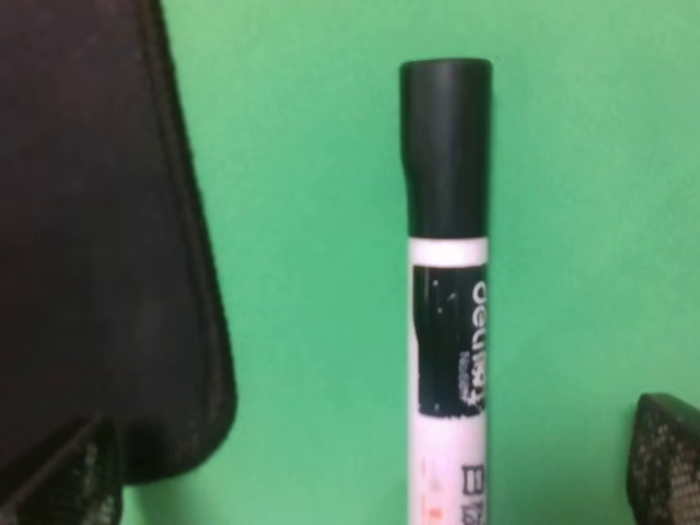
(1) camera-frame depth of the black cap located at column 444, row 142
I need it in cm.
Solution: 12.1 centimeters
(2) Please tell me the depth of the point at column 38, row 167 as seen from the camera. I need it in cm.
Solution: 13.0 centimeters
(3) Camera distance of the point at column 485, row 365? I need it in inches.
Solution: 5.1 inches
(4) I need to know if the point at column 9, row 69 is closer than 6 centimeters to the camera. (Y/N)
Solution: N
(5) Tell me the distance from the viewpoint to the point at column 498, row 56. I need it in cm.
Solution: 13.3 centimeters
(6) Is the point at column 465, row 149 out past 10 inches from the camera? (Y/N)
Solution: N
